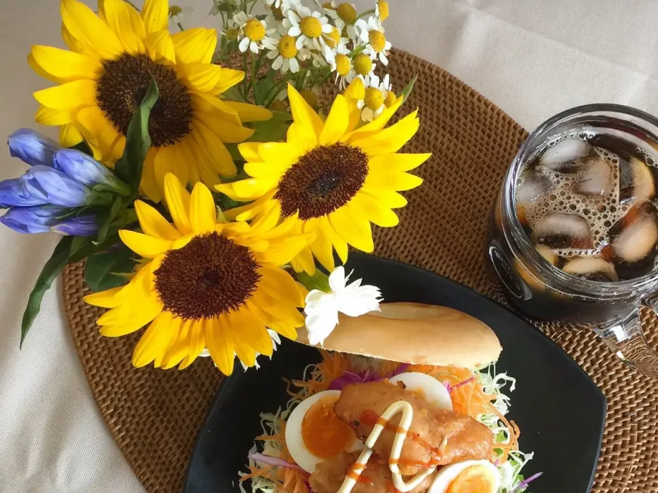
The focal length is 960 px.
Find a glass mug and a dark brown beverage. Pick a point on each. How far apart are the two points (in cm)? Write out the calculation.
Glass mug: at (605, 294), depth ≈ 40.3 cm
Dark brown beverage: at (598, 207), depth ≈ 42.1 cm
Gap across the image ≈ 3.9 cm
Depth gap = 42.1 - 40.3 = 1.8 cm
Straight-line distance = sqrt(gap across the image^2 + depth gap^2) = sqrt(3.9^2 + 1.8^2) = 4.3 cm
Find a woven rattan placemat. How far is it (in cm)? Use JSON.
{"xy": [457, 251], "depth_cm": 48.1}
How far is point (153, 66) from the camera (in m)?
0.34
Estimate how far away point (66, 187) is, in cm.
32.6
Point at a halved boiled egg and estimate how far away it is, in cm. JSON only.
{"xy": [316, 430], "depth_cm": 44.6}
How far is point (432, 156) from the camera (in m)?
0.49
